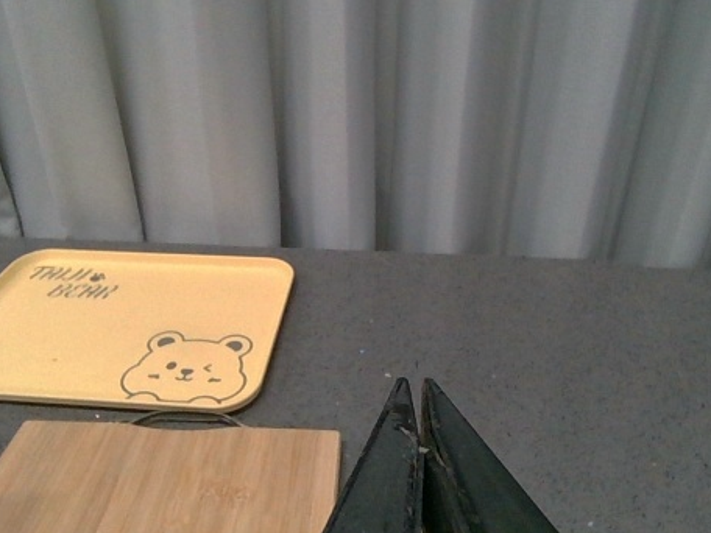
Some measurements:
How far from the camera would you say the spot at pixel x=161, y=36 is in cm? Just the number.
60.1
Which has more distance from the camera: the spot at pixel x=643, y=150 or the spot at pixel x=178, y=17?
spot at pixel x=643, y=150
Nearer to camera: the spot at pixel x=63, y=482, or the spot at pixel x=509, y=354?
spot at pixel x=63, y=482
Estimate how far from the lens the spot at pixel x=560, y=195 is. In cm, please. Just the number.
68.6
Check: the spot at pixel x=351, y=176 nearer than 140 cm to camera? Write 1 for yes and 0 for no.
1
